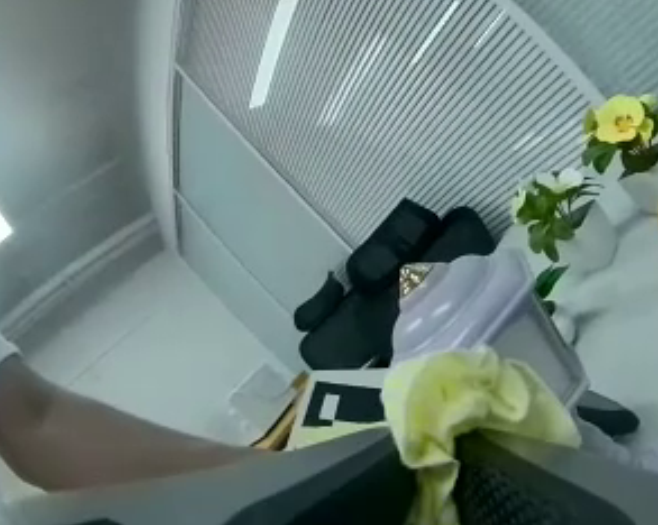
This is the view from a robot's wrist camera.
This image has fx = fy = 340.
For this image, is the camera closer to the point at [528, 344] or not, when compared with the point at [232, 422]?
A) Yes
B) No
A
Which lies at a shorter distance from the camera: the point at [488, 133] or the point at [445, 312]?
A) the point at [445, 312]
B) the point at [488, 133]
A
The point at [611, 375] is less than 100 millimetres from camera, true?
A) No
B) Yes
A
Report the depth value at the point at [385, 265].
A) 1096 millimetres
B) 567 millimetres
A
